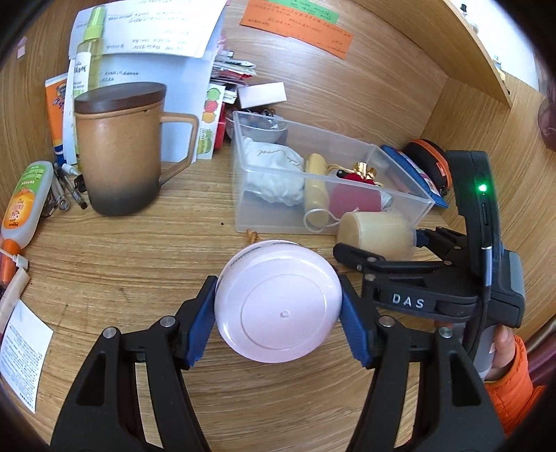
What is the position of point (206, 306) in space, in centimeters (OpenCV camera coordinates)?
(-3.2, 3.7, 8.8)

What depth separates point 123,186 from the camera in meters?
0.146

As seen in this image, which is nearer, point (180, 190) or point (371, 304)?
point (371, 304)

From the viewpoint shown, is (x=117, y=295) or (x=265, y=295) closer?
(x=265, y=295)

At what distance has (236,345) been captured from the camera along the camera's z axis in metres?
0.085

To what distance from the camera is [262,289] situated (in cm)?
8.7

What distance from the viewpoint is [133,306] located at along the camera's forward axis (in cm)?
11.8

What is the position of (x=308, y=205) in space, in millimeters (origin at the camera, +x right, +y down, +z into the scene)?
(28, -18, 195)

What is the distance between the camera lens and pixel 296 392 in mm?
109

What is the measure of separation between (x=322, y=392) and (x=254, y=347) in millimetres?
76

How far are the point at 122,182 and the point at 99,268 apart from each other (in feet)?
0.245

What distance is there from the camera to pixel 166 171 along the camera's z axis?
0.624ft

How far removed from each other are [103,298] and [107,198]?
8.8 centimetres

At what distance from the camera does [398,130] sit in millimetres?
451

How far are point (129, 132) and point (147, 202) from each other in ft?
0.255

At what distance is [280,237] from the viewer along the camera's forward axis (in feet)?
0.696

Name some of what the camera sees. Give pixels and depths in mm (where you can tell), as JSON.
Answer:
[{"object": "wooden desk", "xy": [114, 265], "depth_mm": 132}, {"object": "round pink jar", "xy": [276, 301], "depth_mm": 88}, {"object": "lidded brown mug", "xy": [122, 153], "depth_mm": 127}, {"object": "orange-capped bottle", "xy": [22, 205]}]

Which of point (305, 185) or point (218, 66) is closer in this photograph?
point (305, 185)
